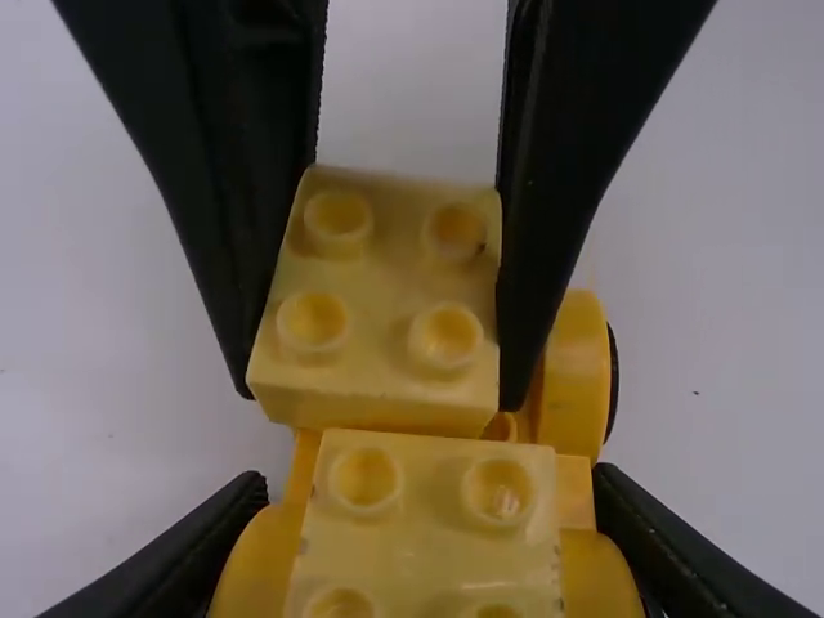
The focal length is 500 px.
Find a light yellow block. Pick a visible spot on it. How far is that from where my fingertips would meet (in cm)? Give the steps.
Where the fingertips would meet: pixel (425, 496), depth ~ 9.5 cm
Light yellow block: pixel (376, 340), depth ~ 6.9 cm
Ahead = object depth - fingertip depth = 6.9 - 9.5 = -2.6 cm
Right of the fingertips ~ -0.7 cm
Down from the fingertips ~ -3.1 cm
Distance = sqrt(ahead**2 + right**2 + down**2) = sqrt((-2.6)**2 + (-0.7)**2 + (-3.1)**2) = 4.1 cm
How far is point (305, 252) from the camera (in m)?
0.072
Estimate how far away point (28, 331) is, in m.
0.127
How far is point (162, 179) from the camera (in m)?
0.058
